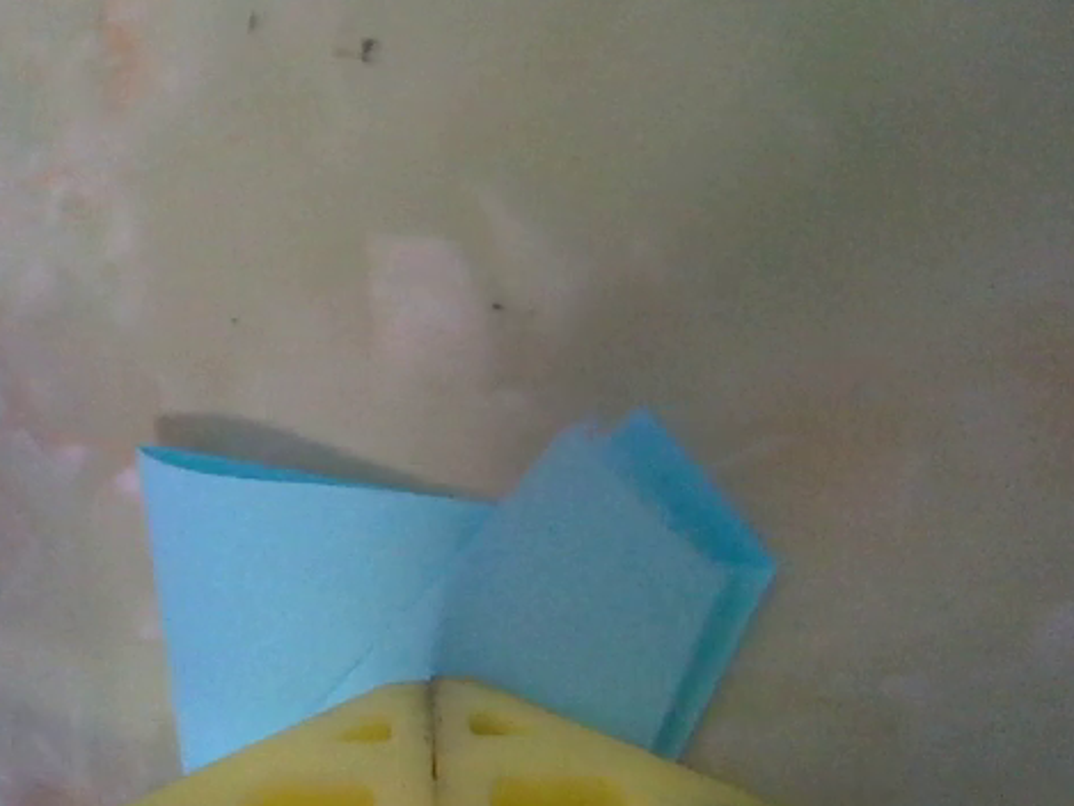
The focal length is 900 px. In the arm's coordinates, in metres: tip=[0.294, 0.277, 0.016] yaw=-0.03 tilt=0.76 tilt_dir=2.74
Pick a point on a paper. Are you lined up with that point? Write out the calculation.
Paper: pixel (596, 596)
Spot straight below the gripper: (449, 713)
Error right in the image ≈ 0.017 m
Error up in the image ≈ 0.019 m
Image right, in the arm's axes = (cos(yaw), sin(yaw)) = (cos(-0.03), sin(-0.03)) = (1.000, -0.030)
Image up, in the arm's axes = (-sin(yaw), cos(yaw)) = (0.030, 1.000)
Move = error right × image right + error up × image up = 0.017 × (1.000, -0.030) + 0.019 × (0.030, 1.000) = (0.018, 0.018) m
New position = tip + move = (0.294, 0.277) + (0.018, 0.018) = (0.312, 0.295) m
Length of the move = √(0.018² + 0.018²) = 0.025 m
Lined up (within 0.02 m)? 0.025 ≥ 0.02, so no
